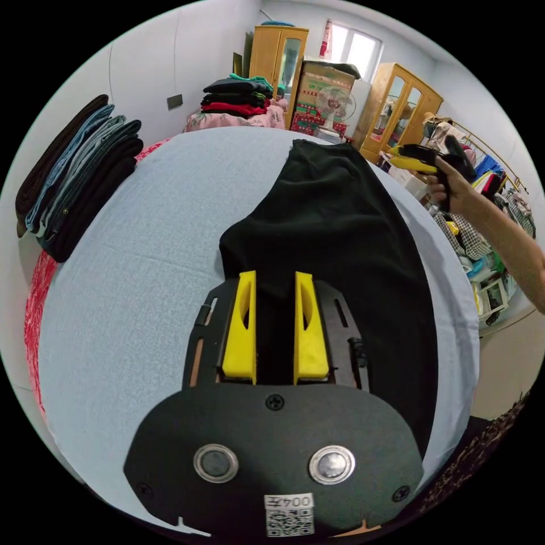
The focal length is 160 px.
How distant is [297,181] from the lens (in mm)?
237

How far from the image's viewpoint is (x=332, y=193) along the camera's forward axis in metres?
0.231

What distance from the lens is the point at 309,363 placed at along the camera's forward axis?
0.065 metres

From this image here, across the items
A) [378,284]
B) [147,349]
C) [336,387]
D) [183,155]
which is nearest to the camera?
[336,387]

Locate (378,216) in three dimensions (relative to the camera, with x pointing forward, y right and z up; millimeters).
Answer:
(225, 178, 104)

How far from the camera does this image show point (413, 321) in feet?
0.526

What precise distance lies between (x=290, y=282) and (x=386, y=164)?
2835 millimetres

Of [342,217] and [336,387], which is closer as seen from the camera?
[336,387]

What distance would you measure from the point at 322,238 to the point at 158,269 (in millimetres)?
201

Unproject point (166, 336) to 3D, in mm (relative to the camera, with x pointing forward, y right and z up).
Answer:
(133, -109, -59)

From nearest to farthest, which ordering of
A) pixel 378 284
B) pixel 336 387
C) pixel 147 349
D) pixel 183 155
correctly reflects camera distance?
pixel 336 387 < pixel 147 349 < pixel 378 284 < pixel 183 155

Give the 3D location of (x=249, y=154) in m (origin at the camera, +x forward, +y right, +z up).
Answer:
(0.288, -0.055, 0.273)

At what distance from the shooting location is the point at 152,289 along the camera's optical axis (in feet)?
0.493

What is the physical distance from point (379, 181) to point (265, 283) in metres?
0.354

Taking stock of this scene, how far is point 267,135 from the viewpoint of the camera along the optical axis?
355mm

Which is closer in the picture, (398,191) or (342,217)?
(342,217)

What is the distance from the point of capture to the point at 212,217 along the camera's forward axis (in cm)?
20.0

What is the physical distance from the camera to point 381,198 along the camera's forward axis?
254 mm

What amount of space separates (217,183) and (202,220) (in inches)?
3.51

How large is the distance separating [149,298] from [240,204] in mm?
174

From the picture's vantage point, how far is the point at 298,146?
305 mm

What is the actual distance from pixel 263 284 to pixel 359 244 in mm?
141

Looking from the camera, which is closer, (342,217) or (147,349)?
(147,349)
